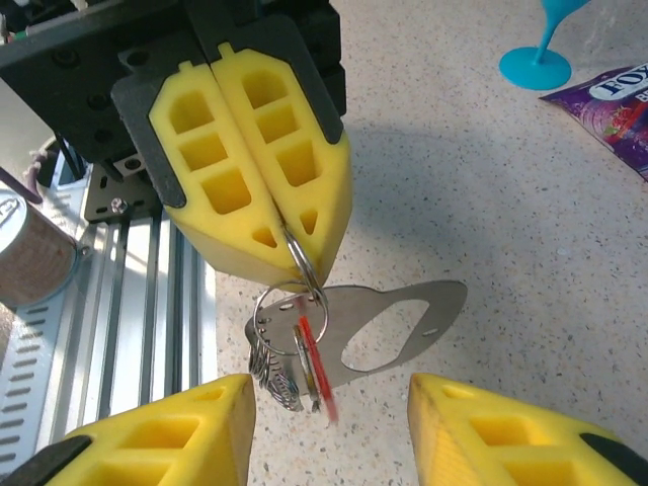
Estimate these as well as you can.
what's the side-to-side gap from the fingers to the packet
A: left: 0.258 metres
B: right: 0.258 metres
B
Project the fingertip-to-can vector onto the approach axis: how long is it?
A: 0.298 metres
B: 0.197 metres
B
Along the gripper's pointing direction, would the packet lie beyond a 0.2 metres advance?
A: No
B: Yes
B
